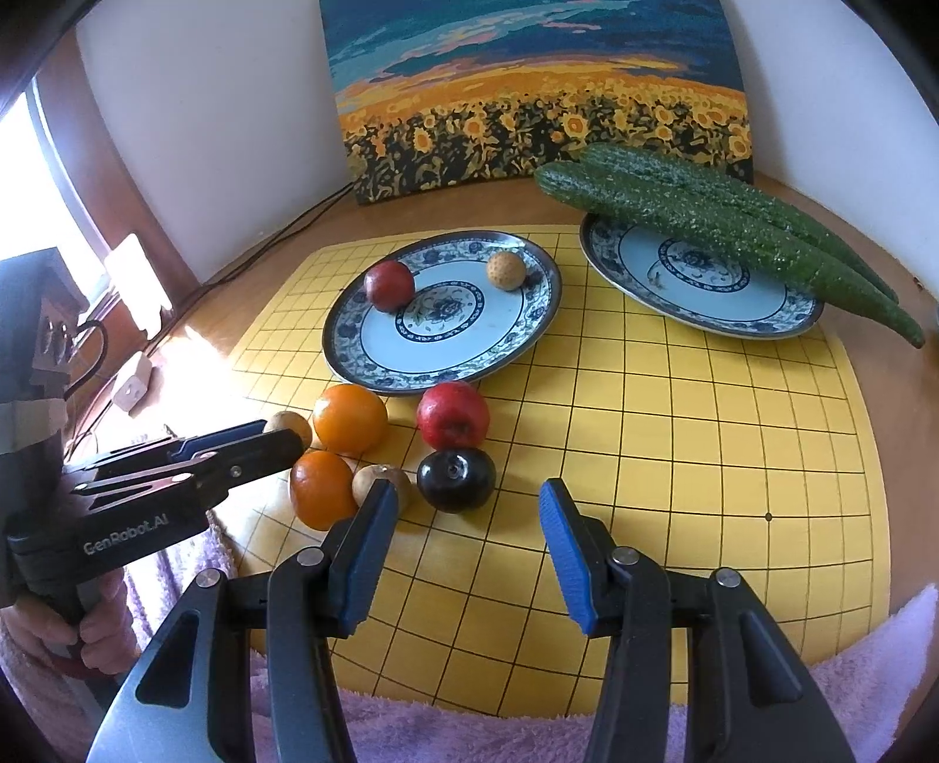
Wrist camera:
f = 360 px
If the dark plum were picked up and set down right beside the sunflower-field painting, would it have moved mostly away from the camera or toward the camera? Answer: Away from the camera.
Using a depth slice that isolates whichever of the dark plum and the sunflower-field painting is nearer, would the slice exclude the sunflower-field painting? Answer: Yes.
